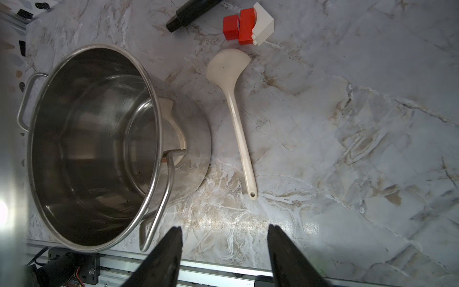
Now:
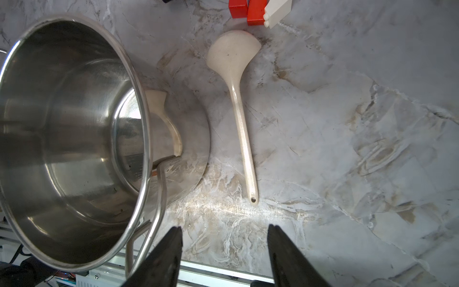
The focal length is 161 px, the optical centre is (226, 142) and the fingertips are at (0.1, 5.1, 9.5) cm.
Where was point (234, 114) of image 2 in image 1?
[231, 117]
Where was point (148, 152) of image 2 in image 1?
[159, 142]
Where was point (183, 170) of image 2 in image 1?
[187, 169]
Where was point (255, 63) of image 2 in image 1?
[247, 74]
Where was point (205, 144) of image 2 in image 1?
[207, 147]
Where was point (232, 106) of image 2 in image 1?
[229, 111]
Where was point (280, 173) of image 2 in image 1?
[275, 168]
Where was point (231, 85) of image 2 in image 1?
[227, 92]
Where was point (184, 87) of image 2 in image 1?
[188, 98]
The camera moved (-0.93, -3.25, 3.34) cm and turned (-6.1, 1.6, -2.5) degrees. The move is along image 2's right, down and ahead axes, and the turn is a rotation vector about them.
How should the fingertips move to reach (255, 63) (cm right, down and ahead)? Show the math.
Same point in image 1: (247, 74)
Lens distortion: small
Corrected for the turn = (247, 74) rotated by (6.1, -1.6, 2.5) degrees = (247, 54)
Parallax in y = 54 - 63 = -9 px, too small to triangulate
Depth ≈ 27.4 cm
Right of the camera ≈ 5.0 cm
Down from the camera ≈ -12.6 cm
From the fingertips = (right, down, depth) - fingertips = (5.0, -12.6, 27.4) - (0.1, 5.1, 9.5) = (4.9, -17.7, 17.9) cm
Is that point where the fingertips would close? no
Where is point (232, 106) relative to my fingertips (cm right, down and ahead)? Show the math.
Same point in image 1: (229, 111)
Lens distortion: small
Corrected for the turn = (229, 111) rotated by (6.1, -1.6, 2.5) degrees = (226, 93)
Parallax in y = 93 - 106 = -13 px
Pixels from centre = 93 - 142 = -49 px
Depth = (focal length × move down - pixels from centre × move ahead) / parallax = (161 × (-3.25) - (-49) × 3.34) / (-13) = (-523.25 - (-163.66)) / (-13) = -359.59 / (-13) = 27.7 cm
Right of the camera ≈ 1.2 cm
Down from the camera ≈ -5.7 cm
From the fingertips = (right, down, depth) - fingertips = (1.2, -5.7, 27.7) - (0.1, 5.1, 9.5) = (1.1, -10.8, 18.2) cm
Is that point where the fingertips would close? no
